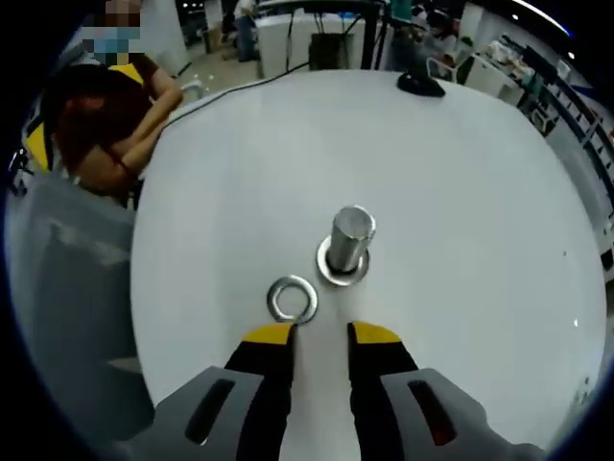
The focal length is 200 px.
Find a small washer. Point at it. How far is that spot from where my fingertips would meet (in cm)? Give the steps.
Where the fingertips would meet: pixel (320, 327), depth: about 12.5 cm
Small washer: pixel (293, 280), depth: about 14.0 cm
Forward = object depth - fingertip depth = 14.0 - 12.5 = 1.5 cm
Right of the fingertips: about -1.9 cm
Down from the fingertips: about -2.9 cm
Total distance = sqrt(forward^2 + right^2 + down^2) = sqrt(1.5^2 + (-1.9)^2 + (-2.9)^2) = 3.8 cm
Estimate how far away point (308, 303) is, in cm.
13.3
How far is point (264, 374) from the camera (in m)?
0.060
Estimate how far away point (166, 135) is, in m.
0.231
